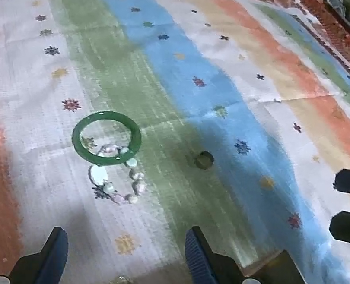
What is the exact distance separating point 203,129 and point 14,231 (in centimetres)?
25.1

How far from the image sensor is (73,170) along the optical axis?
250 millimetres

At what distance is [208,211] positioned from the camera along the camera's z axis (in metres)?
0.27

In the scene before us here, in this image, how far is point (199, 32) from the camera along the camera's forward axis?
0.50 m

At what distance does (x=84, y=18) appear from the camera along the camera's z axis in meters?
0.42

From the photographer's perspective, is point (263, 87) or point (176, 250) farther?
point (263, 87)

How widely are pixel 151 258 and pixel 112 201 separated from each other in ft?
0.21

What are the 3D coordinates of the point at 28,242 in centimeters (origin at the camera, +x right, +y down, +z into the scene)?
(-12.4, 8.6, 19.1)

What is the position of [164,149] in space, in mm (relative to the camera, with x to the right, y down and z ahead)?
(-12, 8, 303)

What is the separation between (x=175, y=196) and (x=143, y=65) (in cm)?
20.9

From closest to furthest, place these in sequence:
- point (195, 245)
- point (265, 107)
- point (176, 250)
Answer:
1. point (195, 245)
2. point (176, 250)
3. point (265, 107)

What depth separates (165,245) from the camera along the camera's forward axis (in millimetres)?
236

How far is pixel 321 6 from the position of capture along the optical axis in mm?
959

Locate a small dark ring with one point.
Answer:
(204, 159)

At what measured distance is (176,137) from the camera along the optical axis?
0.32m

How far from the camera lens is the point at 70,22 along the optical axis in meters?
0.40

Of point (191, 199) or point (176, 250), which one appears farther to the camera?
point (191, 199)

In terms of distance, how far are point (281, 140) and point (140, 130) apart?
0.21 metres

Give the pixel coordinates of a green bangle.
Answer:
(107, 138)
